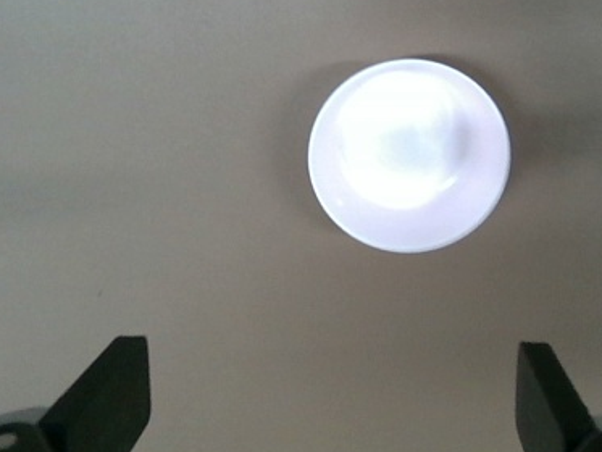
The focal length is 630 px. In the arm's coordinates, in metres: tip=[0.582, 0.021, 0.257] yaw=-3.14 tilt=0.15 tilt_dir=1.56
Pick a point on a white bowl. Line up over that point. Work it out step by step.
White bowl: at (409, 154)
Where the gripper would land: (357, 147)
Gap right in the picture: about 0.034 m
Gap up in the picture: about -0.005 m
Picture right, in the arm's axes = (cos(yaw), sin(yaw)) = (cos(-3.14), sin(-3.14)) = (-1.000, -0.002)
Picture up, in the arm's axes = (-sin(yaw), cos(yaw)) = (0.002, -1.000)
Move = gap right * picture right + gap up * picture up = 0.034 * (-1.000, -0.002) + (-0.005) * (0.002, -1.000) = (-0.034, 0.005) m
Target = tip + move = (0.582, 0.021) + (-0.034, 0.005) = (0.548, 0.026) m
Length of the move = sqrt((-0.034)^2 + 0.005^2) = 0.034 m
Lined up before moving (within 0.02 m)? 0.034 >= 0.02, so no
